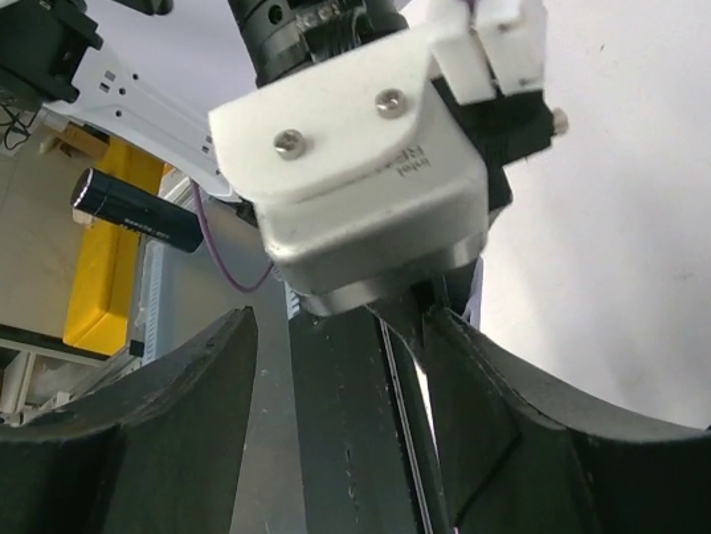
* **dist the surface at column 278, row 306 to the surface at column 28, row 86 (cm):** 36.8
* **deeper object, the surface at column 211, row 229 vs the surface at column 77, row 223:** surface at column 77, row 223
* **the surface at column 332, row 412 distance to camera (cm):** 52.8
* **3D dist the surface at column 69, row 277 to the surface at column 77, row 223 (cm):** 30.8
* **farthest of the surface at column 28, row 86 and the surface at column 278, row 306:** surface at column 278, row 306
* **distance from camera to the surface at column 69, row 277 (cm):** 256.9
